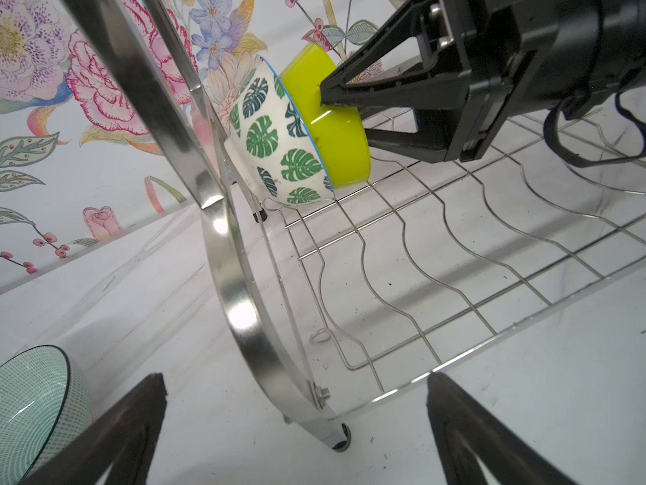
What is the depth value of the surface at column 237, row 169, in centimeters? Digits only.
20.4

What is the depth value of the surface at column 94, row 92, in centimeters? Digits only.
30.6

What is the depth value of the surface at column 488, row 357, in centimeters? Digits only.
20.0

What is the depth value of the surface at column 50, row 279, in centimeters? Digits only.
35.4

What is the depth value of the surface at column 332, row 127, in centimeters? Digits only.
18.4

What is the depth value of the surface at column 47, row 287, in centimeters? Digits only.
34.4

